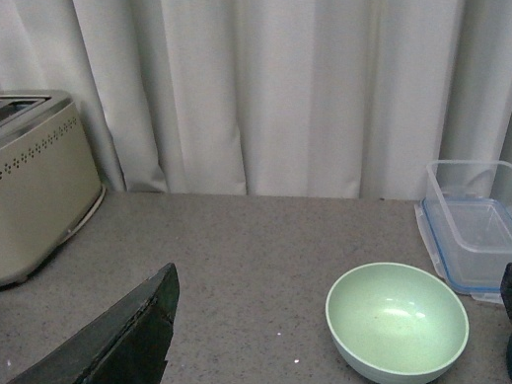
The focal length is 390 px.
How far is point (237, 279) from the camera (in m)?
0.496
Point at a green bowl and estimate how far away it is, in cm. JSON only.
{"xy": [397, 321], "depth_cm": 42.9}
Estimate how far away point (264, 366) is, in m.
0.390
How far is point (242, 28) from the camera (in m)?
0.551
